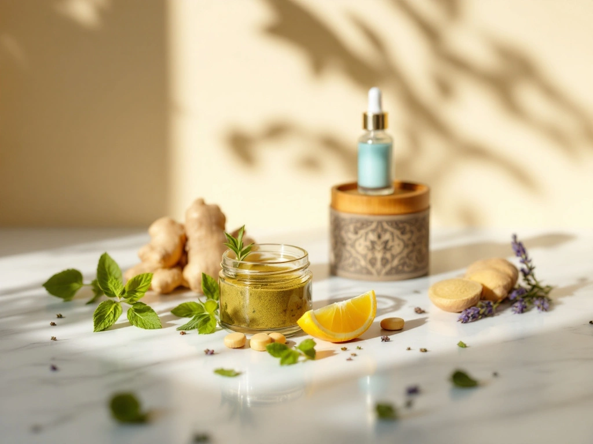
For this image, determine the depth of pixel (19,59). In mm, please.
1174 millimetres
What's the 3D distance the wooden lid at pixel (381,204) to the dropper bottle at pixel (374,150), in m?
0.052 metres
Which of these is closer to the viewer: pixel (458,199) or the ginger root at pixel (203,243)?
The ginger root at pixel (203,243)
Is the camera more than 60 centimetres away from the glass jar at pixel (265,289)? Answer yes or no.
Yes
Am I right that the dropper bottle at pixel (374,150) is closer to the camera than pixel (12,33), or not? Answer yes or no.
Yes
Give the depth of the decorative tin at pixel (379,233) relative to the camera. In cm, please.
98.9 centimetres
